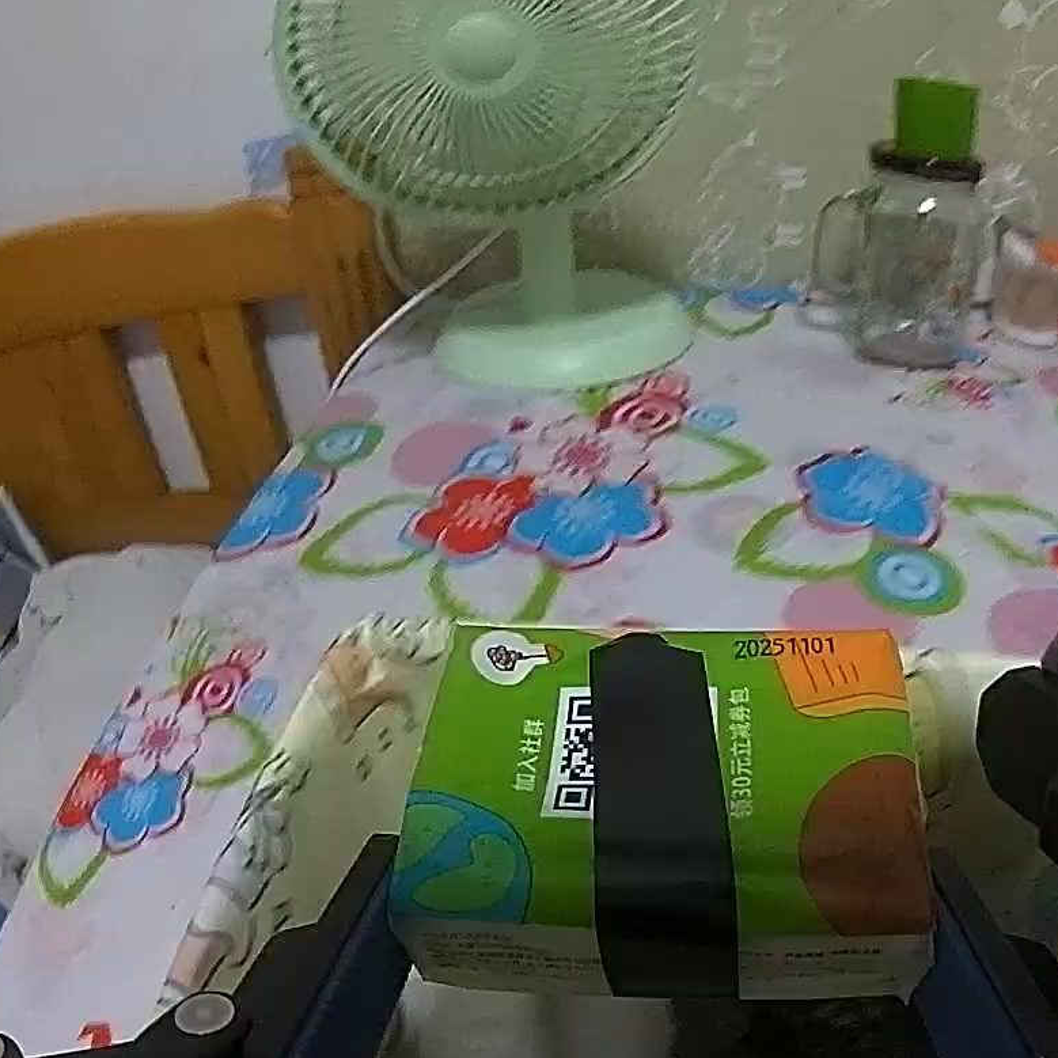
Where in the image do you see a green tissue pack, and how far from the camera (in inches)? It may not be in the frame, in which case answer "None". column 664, row 810, 4.3 inches
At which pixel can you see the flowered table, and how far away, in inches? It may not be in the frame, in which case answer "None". column 644, row 497, 15.6 inches
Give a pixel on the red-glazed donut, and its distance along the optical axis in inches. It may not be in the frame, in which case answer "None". None
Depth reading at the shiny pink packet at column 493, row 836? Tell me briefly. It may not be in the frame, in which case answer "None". None
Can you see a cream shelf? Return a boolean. False
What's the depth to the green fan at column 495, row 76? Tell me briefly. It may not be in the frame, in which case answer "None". The camera is 12.5 inches from the green fan at column 495, row 76.
